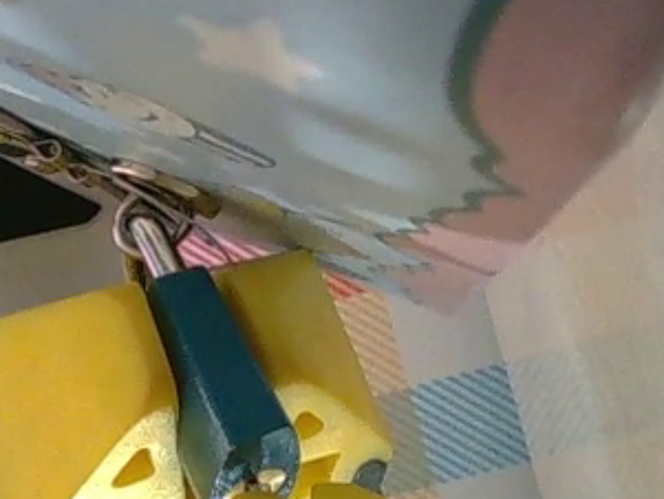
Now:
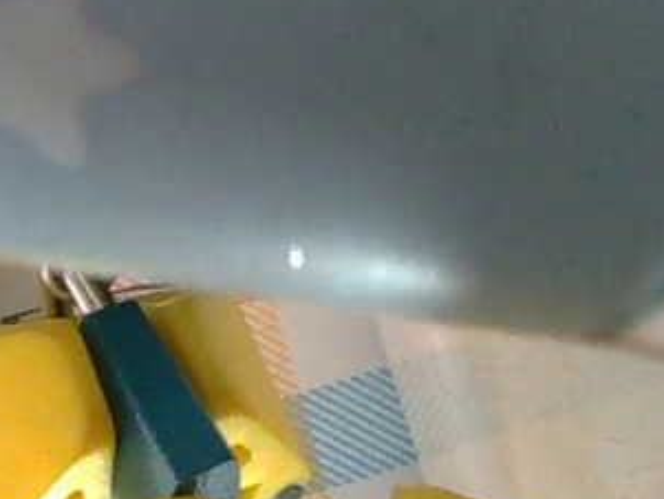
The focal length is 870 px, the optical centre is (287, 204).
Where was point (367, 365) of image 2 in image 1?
[479, 361]
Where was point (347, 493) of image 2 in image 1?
[451, 490]
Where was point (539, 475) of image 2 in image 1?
out of view
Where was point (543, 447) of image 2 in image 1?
out of view
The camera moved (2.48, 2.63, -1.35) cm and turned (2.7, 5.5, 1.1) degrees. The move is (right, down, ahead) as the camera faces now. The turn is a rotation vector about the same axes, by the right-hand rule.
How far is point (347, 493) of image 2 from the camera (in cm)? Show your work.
In image 1: (451, 490)
Lens distortion: small
With the camera's turn undone = (451, 490) rotated by (-2.7, -5.5, -1.1) degrees = (374, 529)
Shift in y = 529 - 493 = 36 px
Pixels from centre = 529 - 204 = 325 px
Depth = (focal length * move down - pixels from centre * move ahead) / shift = (870 * 2.63 - 325 * (-1.35)) / 36 = (2288.1 - (-438.75)) / 36 = 2726.85 / 36 = 75.7 cm
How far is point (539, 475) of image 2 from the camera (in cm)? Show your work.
In image 1: out of view, so can't triangulate
Depth by eye: about 30.6 cm
